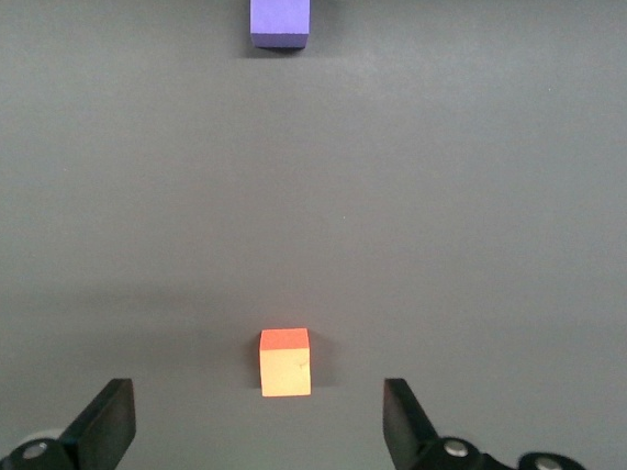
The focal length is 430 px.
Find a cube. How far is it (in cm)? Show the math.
Location: (283, 350)
Edges: (283, 328), (285, 395)
Size in the image = sqrt((285 - 283)^2 + (395 - 328)^2) = 67 px
Real size ≈ 8.4 cm
Depth = focal length * real size / size in the image = 430 * 8.4 / 67 = 53.9 cm
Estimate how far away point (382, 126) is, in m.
0.516
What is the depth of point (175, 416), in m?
0.597
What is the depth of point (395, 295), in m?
0.559
